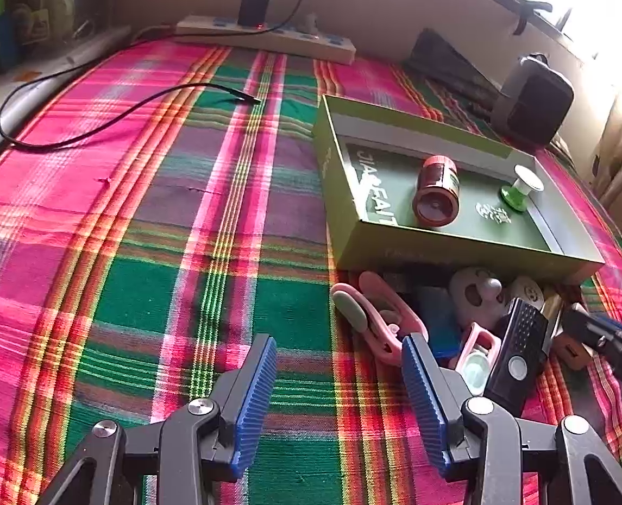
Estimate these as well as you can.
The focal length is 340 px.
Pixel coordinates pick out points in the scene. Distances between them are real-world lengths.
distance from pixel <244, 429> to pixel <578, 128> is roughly 898 millimeters
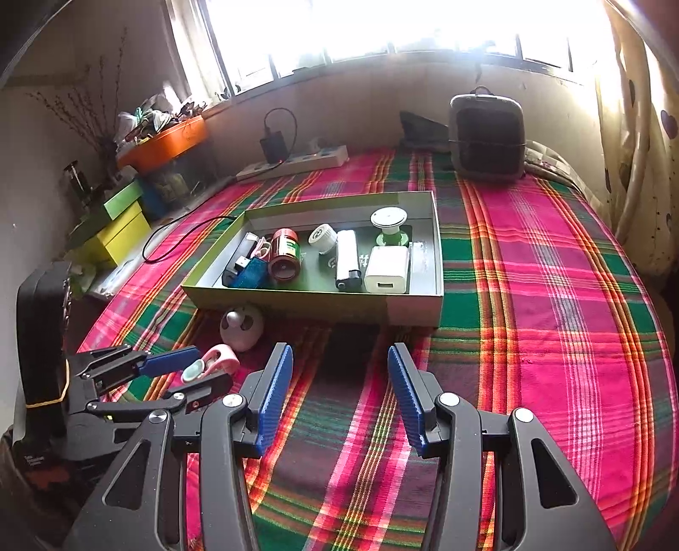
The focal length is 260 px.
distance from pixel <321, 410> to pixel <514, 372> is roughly 132 millimeters
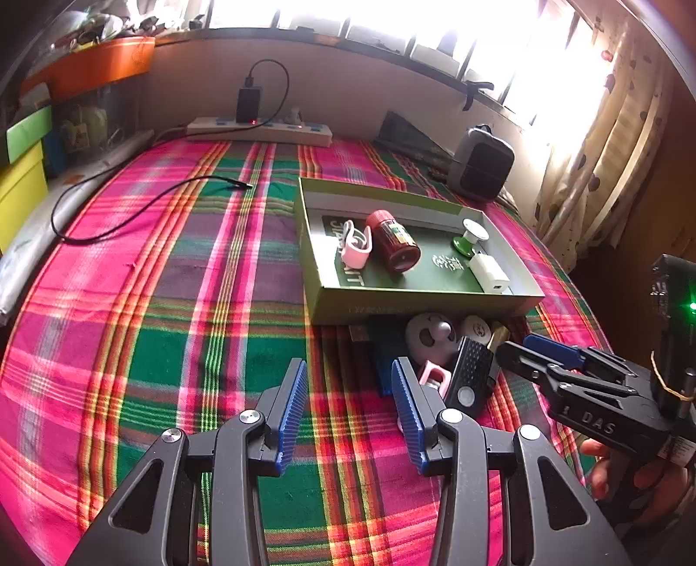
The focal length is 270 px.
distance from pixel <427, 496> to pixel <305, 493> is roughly 70 millimeters
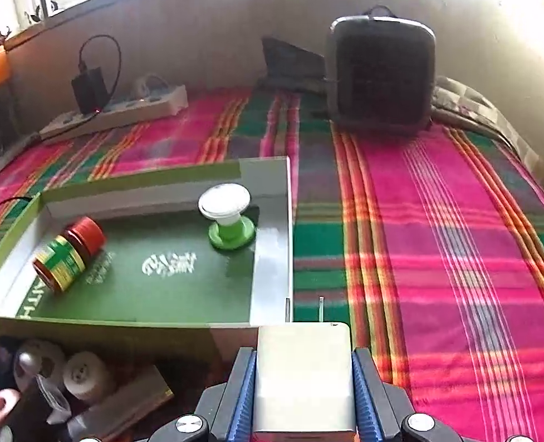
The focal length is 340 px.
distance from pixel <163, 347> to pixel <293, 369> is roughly 89 millimeters
